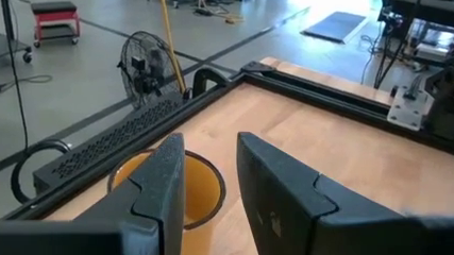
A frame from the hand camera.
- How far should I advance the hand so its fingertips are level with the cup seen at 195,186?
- About 8.6 inches
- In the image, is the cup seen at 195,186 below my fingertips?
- Yes
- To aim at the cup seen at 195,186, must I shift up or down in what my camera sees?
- Down
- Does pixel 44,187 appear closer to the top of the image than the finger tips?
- No
